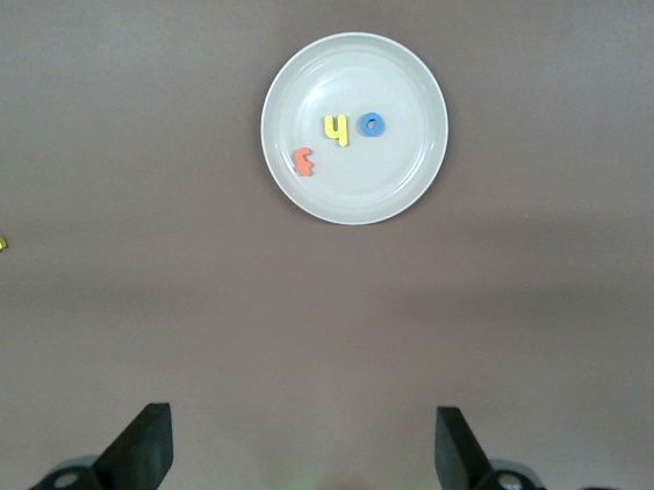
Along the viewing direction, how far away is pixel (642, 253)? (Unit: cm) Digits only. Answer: 51.8
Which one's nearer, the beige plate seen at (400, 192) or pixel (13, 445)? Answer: beige plate seen at (400, 192)
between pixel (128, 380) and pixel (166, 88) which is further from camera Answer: pixel (128, 380)
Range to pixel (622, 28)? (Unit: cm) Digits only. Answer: 45.5
